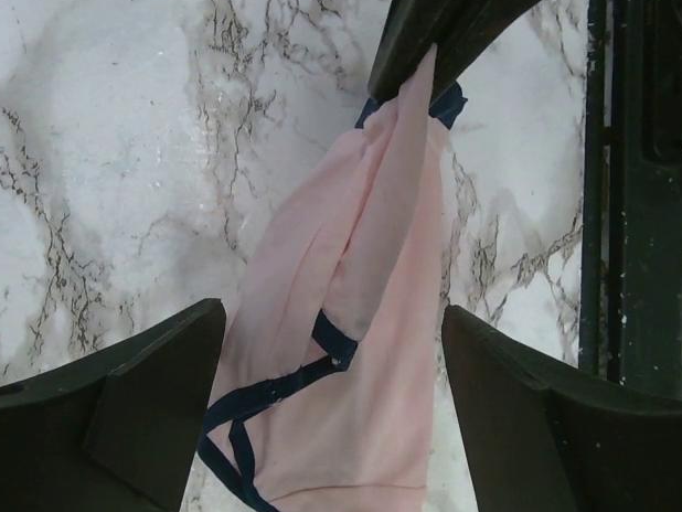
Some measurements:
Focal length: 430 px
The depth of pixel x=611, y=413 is 6 cm.
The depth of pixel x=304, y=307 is 12 cm.
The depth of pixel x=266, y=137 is 22 cm.
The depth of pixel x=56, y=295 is 20 cm.
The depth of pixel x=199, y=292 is 21 cm.
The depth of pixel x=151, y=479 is 10 cm.
